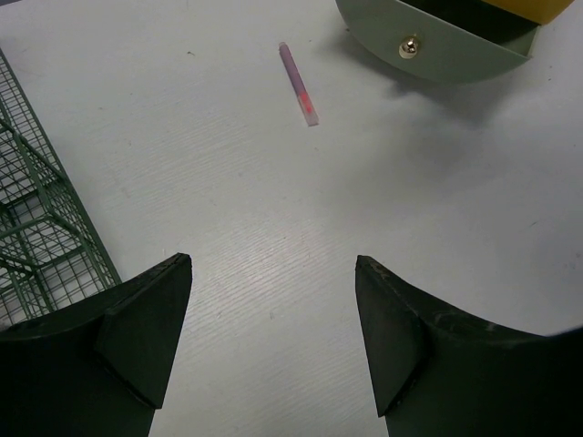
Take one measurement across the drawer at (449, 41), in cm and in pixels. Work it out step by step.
Actual size: about 17.4 cm
Endpoints: (360, 41), (533, 41)
Size in the image = 533 - 360 = 173 px
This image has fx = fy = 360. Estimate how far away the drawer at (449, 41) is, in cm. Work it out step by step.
Distance = focal length * actual size / size in the image = 360 * 17.4 / 173 = 36.2 cm
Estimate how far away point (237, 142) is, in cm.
39.9
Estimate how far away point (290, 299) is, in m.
0.344
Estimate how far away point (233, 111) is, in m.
0.412
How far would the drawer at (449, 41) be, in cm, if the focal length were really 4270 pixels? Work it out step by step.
Distance = focal length * actual size / size in the image = 4270 * 17.4 / 173 = 429.5 cm
